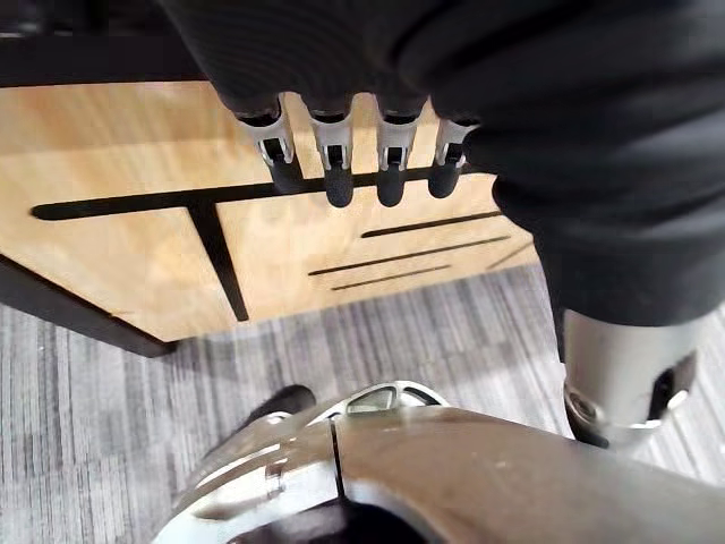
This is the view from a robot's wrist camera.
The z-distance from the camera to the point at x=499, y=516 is 78 millimeters.
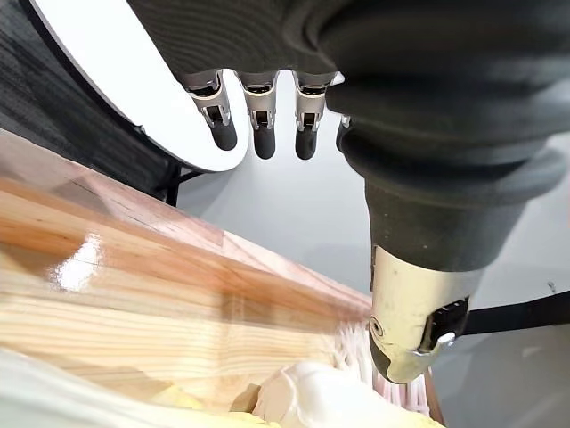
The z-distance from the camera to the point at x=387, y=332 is 107 millimeters.
